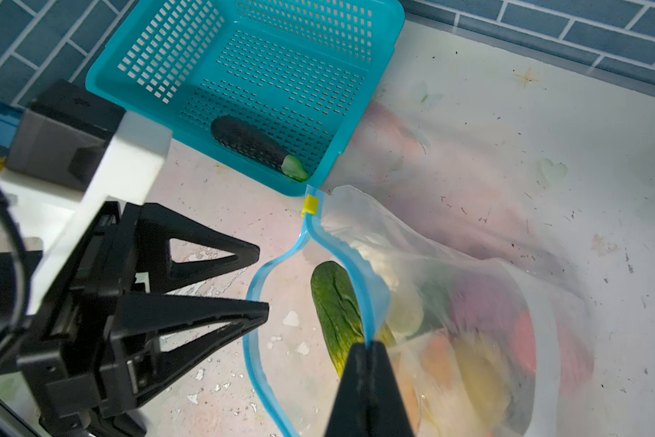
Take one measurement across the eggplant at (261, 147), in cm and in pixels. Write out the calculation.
True size ~ 14.9 cm
Edges: (212, 122), (303, 168)
Apparent size = sqrt((303 - 212)**2 + (168 - 122)**2) = 102 px
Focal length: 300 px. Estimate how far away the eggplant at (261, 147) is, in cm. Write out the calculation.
Distance from the camera = focal length * true size / apparent size = 300 * 14.9 / 102 = 43.8 cm
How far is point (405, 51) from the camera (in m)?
0.477
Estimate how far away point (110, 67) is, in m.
0.401
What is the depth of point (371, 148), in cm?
43.4
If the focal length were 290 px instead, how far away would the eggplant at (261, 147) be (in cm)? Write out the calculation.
Distance from the camera = focal length * true size / apparent size = 290 * 14.9 / 102 = 42.4 cm
